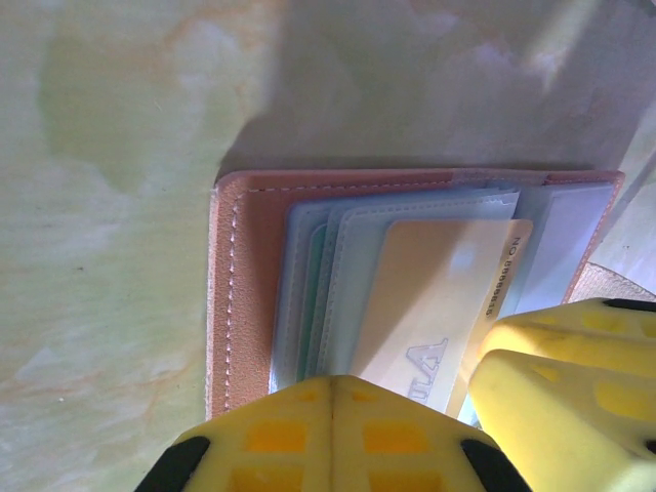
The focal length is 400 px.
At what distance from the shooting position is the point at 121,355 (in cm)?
7.1

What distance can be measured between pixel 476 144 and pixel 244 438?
0.283 ft

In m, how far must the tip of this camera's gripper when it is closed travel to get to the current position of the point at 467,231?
0.047

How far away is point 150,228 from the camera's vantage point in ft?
0.211

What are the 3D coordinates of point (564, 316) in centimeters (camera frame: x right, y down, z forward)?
(6.6, 2.0, 11.1)

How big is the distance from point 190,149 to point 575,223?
5.04 inches

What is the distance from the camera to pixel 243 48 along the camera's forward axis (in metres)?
0.061

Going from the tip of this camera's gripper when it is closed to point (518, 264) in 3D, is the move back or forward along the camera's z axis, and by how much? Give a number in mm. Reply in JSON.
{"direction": "forward", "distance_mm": 25}

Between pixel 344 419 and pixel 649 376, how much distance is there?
7.8 centimetres

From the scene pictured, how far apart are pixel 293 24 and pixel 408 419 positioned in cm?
6.9

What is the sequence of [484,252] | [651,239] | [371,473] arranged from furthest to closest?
[651,239], [484,252], [371,473]

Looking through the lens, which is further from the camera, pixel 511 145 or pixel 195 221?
pixel 511 145

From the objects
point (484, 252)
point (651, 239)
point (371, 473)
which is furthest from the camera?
point (651, 239)

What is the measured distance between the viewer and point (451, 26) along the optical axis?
8.2cm

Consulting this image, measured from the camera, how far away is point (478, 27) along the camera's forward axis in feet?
0.284

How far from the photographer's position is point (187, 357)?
80 millimetres

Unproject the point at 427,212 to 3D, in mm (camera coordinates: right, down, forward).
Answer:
(22, -7, 88)

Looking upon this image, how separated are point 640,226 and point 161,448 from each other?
0.813 feet

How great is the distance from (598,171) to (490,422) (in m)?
0.108

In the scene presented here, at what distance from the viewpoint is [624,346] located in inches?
3.86

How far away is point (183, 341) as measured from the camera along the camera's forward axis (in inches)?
3.05

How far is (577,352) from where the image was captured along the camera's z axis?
0.103m

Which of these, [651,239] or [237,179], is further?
[651,239]

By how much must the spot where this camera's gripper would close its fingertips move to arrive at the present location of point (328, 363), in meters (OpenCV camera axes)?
(-0.001, -0.003, -0.005)

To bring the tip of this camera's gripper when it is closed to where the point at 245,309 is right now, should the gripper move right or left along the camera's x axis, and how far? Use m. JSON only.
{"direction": "left", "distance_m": 0.017}

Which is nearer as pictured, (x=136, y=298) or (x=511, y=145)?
(x=136, y=298)

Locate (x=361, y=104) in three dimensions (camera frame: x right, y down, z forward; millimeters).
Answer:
(6, -27, 78)
